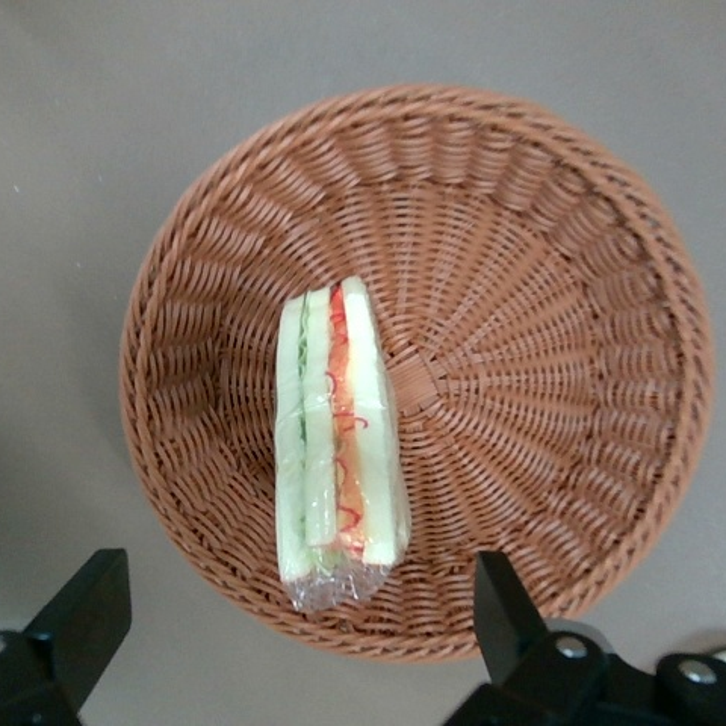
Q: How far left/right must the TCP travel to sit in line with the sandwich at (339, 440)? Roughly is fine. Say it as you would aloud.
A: right eight millimetres
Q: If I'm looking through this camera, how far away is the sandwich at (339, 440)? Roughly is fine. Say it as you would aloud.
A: two hundred fifty-three millimetres
